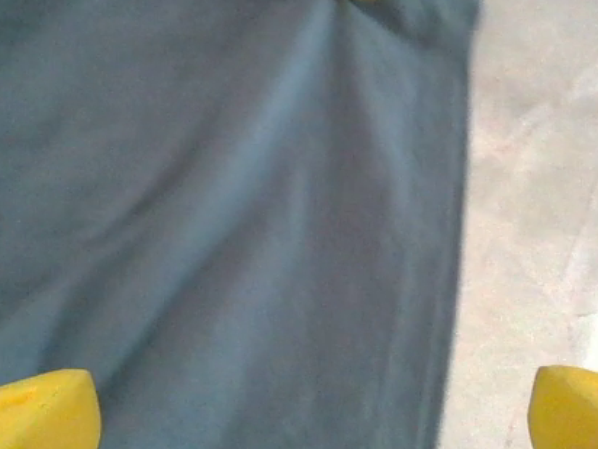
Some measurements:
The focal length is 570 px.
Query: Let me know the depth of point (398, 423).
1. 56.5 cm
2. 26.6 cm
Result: 2
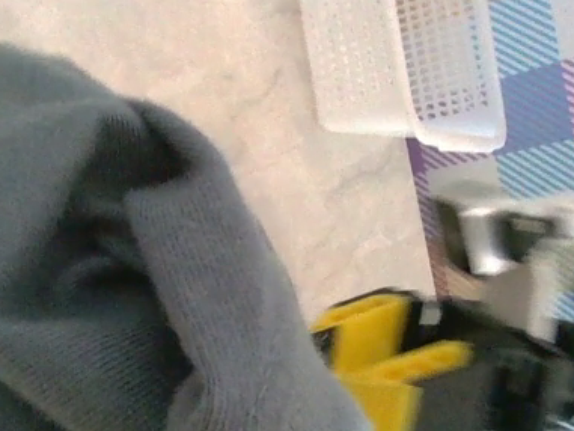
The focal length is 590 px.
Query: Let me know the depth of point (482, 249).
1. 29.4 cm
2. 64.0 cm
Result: 1
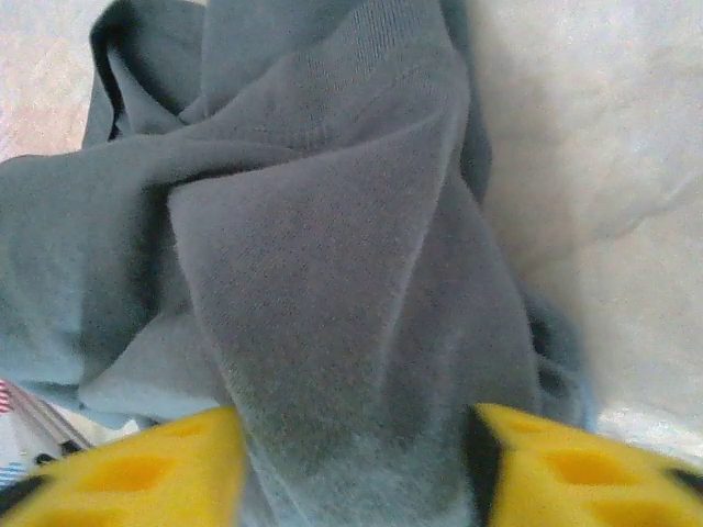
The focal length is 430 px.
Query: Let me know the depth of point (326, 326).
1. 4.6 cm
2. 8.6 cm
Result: 2
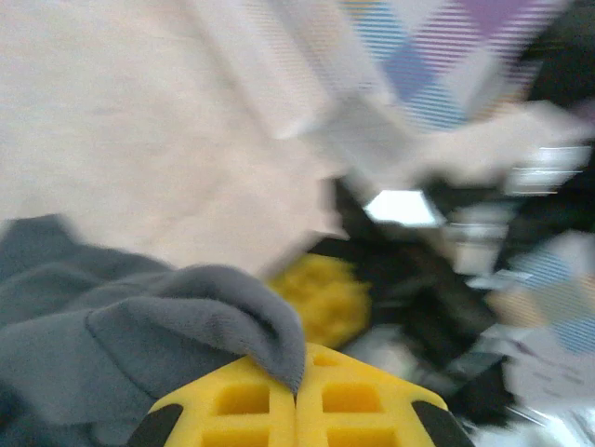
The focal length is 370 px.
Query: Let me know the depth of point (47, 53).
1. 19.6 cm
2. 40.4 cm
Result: 2
